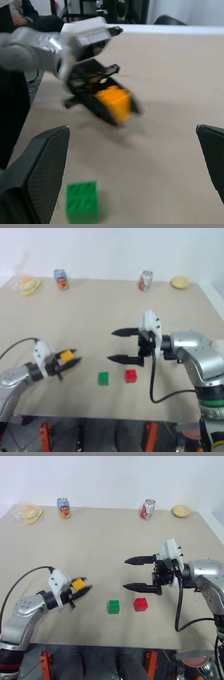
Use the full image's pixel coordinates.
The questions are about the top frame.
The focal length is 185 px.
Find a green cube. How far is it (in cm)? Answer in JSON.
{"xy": [81, 201], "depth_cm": 17.1}
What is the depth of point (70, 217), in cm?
16.7
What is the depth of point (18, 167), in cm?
6.2
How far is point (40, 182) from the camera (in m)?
0.065
